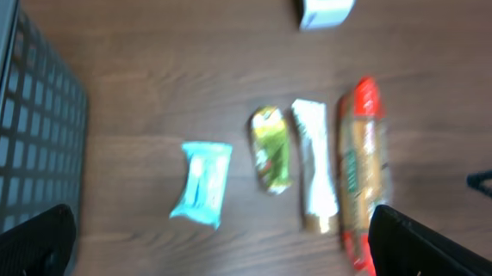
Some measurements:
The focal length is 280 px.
> By how much should the gripper move forward to bring its tips level with the teal packet? A rough figure will do.
about 27 cm
> Left or right of the claw is the teal packet?
left
